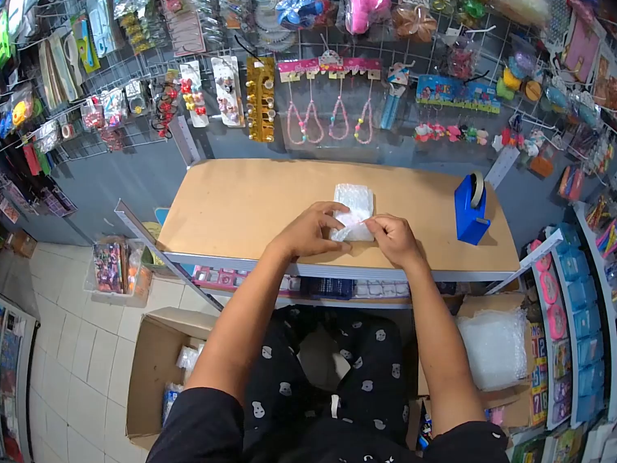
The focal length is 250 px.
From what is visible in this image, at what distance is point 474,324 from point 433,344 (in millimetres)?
357

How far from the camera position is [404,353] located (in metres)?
0.62

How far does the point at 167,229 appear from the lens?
522 mm

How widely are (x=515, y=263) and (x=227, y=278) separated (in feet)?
2.52

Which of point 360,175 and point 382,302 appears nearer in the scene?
point 360,175

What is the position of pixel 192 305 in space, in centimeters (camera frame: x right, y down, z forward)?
(-62.0, 39.3, 120.1)

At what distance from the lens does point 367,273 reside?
0.69 meters

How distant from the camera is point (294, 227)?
0.46 m

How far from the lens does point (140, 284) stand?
1.16 meters

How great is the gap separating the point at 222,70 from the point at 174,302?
1.15 meters

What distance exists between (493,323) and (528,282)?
88.4cm

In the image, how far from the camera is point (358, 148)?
2.085 ft

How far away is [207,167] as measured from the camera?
620 millimetres

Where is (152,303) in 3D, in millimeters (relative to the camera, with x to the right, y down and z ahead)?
(-863, 390, 1151)

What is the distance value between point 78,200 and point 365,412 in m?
1.69

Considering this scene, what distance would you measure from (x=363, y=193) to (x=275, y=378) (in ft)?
1.60

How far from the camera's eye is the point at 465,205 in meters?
0.50

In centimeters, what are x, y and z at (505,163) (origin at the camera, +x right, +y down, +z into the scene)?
(55.7, -19.8, 52.9)

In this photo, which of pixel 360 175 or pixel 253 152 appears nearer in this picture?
pixel 360 175

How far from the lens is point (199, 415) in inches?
8.70
